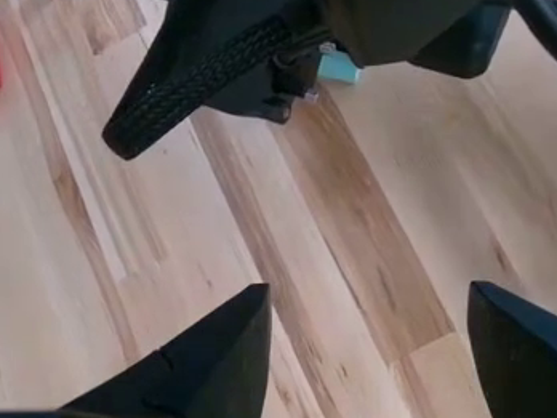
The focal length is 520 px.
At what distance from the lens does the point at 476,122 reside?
0.30 metres

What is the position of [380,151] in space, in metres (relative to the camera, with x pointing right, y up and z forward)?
(0.062, 0.035, 0.310)

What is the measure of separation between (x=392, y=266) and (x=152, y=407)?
0.818 ft

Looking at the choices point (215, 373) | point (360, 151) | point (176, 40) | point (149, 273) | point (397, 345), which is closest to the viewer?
point (215, 373)

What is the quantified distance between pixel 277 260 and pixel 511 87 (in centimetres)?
17.3

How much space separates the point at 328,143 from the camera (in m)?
0.32

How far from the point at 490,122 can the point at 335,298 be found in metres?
0.14

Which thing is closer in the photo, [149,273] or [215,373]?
[215,373]

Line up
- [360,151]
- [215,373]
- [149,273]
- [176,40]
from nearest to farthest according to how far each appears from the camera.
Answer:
[215,373] < [176,40] < [360,151] < [149,273]

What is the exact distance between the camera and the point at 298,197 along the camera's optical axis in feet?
1.05

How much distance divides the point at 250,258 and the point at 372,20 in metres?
0.21

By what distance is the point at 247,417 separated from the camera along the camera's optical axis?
0.09m

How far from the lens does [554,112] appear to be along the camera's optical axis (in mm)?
287

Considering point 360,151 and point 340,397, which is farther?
point 360,151

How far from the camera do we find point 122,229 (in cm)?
34.6

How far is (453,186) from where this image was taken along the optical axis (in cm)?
29.5

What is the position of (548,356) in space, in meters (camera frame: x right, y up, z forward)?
(0.038, -0.021, 0.070)

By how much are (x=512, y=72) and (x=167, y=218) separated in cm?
23.1

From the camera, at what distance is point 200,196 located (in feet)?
1.10

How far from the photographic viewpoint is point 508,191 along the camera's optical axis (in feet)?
0.94

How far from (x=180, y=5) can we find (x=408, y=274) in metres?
0.20

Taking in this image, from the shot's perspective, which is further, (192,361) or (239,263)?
(239,263)

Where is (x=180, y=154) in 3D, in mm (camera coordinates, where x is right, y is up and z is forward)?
(-63, 35, 345)
